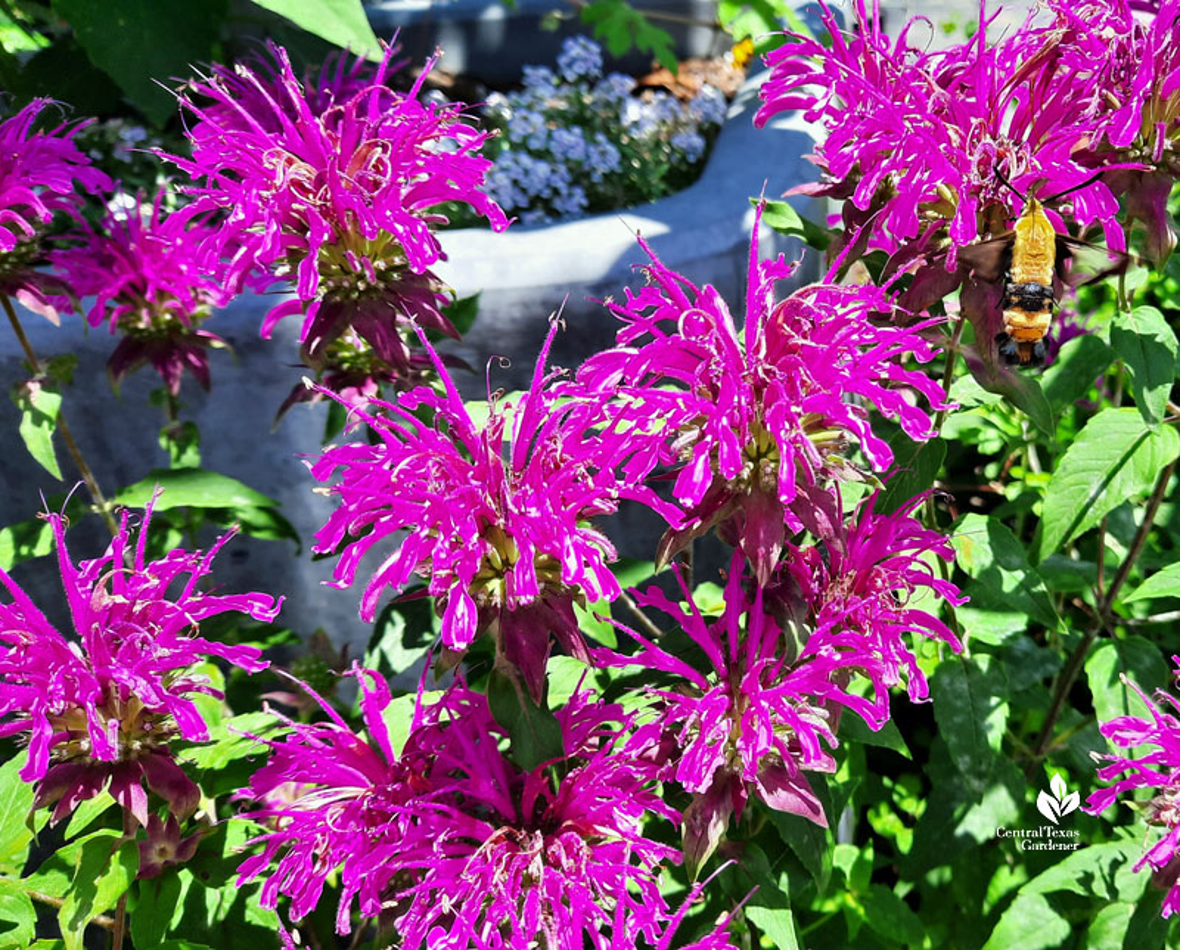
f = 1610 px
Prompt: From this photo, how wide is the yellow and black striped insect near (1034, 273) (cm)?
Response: roughly 3.4 centimetres

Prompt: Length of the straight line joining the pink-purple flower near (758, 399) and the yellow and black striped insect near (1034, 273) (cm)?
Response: I get 6.6 centimetres.

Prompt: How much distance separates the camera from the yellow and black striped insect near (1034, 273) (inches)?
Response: Around 12.9 inches.

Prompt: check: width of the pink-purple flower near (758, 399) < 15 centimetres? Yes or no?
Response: yes

